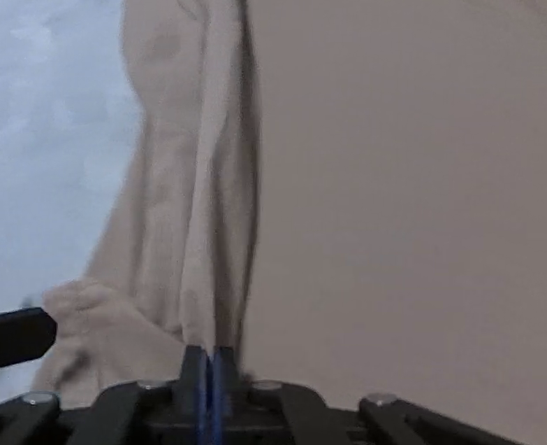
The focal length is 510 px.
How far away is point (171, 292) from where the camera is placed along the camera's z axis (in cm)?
17.3

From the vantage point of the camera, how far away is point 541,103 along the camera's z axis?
7.58 inches

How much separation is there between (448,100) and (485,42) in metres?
0.040

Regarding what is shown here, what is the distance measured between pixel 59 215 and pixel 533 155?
0.211 m

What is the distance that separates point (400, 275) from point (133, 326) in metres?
0.092

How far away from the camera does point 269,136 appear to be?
220 mm

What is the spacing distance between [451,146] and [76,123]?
0.189m

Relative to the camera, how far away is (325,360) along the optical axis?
17.1cm

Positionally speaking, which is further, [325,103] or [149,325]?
[325,103]

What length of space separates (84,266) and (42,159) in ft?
0.257

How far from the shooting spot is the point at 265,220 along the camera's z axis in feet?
0.655

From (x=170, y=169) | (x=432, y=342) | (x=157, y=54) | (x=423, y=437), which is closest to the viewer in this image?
(x=423, y=437)

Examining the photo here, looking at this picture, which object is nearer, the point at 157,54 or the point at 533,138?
the point at 533,138

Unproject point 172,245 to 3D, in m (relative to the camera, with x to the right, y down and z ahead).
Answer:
(-0.035, 0.008, 0.181)

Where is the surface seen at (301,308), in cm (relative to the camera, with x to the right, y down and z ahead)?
(1.0, 3.0, 18.2)

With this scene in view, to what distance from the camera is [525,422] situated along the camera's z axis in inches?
5.58

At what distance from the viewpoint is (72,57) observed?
29.5cm

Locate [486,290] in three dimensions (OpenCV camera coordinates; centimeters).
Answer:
(7.2, 2.2, 16.5)

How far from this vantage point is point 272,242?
7.71 inches

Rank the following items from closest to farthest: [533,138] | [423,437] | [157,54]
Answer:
[423,437], [533,138], [157,54]

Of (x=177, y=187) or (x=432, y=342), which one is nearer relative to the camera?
(x=432, y=342)

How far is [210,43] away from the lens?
0.797 ft

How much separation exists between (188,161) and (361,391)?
113mm
